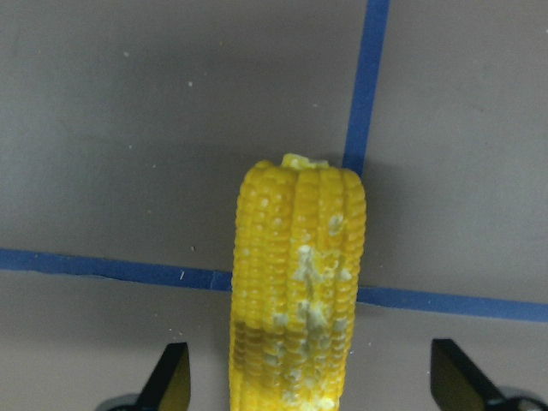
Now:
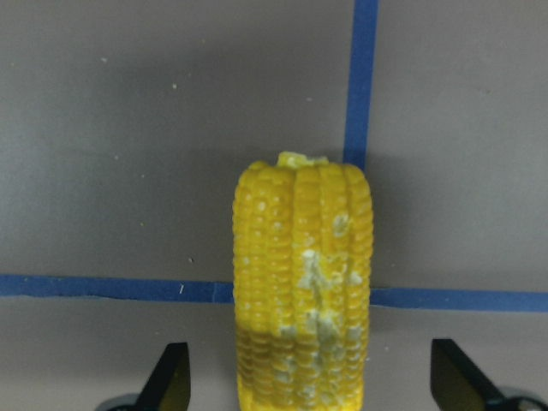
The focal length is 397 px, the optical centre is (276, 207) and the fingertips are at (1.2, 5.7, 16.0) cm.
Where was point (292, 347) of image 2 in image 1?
[282, 334]
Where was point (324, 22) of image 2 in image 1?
[335, 34]
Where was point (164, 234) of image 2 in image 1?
[170, 222]
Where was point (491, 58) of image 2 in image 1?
[488, 79]
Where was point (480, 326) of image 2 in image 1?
[459, 328]
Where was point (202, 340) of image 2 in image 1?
[198, 324]
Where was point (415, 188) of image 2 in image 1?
[407, 196]
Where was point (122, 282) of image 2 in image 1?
[127, 264]
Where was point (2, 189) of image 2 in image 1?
[21, 169]
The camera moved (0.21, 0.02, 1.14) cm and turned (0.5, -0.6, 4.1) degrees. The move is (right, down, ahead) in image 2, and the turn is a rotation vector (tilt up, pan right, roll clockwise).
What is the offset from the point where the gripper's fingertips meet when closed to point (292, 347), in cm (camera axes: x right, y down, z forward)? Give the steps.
Same point in image 1: (282, 334)
Lens distortion: small
With the camera's turn undone = (282, 334) rotated by (-0.5, 0.6, -4.1) degrees = (295, 337)
Parallax in y = 337 - 347 = -10 px
Pixels from centre = 337 - 207 = 130 px
Depth = (focal length * move down - pixels from centre * move ahead) / parallax = (397 * 0.02 - 130 * 1.14) / (-10) = (7.94 - 148.2) / (-10) = -140.26 / (-10) = 14.0 cm
Right of the camera = (x - centre x) * depth / focal length = (292 - 276) * 14.0 / 397 = 0.6 cm
Down from the camera = (y - centre y) * depth / focal length = (347 - 207) * 14.0 / 397 = 4.9 cm
Offset = (right, down, depth) - fingertips = (0.6, 4.9, 14.0) - (1.2, 5.7, 16.0) = (-0.6, -0.8, -2.0) cm
Between the fingers? maybe
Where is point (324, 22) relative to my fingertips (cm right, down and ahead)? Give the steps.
Same point in image 1: (335, 34)
Lens distortion: small
With the camera's turn undone = (335, 34) rotated by (-0.5, 0.6, -4.1) degrees = (327, 34)
Parallax in y = 34 - 22 = 12 px
Pixels from centre = 34 - 207 = -173 px
Depth = (focal length * move down - pixels from centre * move ahead) / parallax = (397 * 0.02 - (-173) * 1.14) / 12 = (7.94 - (-197.22)) / 12 = 205.16 / 12 = 17.1 cm
Right of the camera = (x - centre x) * depth / focal length = (324 - 276) * 17.1 / 397 = 2.1 cm
Down from the camera = (y - centre y) * depth / focal length = (22 - 207) * 17.1 / 397 = -8.0 cm
Offset = (right, down, depth) - fingertips = (2.1, -8.0, 17.1) - (1.2, 5.7, 16.0) = (0.9, -13.7, 1.1) cm
Between the fingers? no
